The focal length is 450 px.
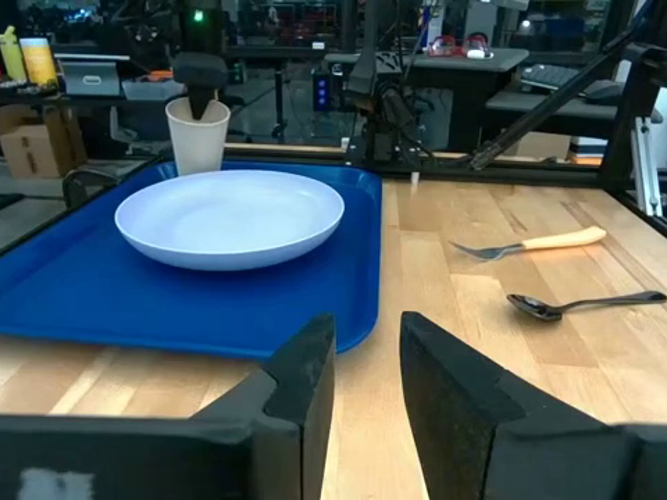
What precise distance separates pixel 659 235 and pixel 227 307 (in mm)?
533

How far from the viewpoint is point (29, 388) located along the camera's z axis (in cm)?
30.1

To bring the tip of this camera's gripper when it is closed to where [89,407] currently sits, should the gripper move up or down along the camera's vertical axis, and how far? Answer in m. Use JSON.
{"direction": "down", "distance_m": 0.083}

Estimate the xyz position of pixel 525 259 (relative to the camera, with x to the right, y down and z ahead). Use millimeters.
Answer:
(211, 10, 497)

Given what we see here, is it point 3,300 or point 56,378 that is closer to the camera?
point 56,378

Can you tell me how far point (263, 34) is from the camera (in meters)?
3.258

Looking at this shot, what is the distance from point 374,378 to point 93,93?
6.902 feet

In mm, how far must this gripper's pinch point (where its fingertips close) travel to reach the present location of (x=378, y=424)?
199

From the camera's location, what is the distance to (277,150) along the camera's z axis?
829 millimetres

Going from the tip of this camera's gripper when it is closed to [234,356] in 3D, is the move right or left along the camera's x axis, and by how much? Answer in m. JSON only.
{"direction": "left", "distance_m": 0.076}

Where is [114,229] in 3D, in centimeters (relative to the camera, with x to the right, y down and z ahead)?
(-26.0, -2.4, 52.7)

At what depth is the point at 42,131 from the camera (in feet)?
10.096

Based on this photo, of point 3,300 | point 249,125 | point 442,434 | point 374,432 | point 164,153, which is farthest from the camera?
point 249,125

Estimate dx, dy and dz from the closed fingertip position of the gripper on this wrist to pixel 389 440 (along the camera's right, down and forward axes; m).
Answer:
(0.026, 0.096, 0.164)

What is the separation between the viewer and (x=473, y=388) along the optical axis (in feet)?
0.223

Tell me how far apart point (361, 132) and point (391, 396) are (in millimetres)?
509

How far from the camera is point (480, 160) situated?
73.5 cm

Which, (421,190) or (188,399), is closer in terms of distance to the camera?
(188,399)

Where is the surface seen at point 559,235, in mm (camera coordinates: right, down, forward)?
(261, -17, 523)

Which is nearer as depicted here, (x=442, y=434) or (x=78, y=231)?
(x=442, y=434)

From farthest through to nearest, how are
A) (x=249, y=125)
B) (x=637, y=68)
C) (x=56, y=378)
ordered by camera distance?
(x=249, y=125) → (x=637, y=68) → (x=56, y=378)

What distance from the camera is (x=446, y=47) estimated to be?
1.294 metres

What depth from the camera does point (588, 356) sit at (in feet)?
1.151

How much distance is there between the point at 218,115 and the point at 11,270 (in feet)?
1.033

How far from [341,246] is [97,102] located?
187.9 centimetres

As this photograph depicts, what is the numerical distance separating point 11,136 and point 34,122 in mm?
188

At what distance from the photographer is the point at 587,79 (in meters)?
0.693
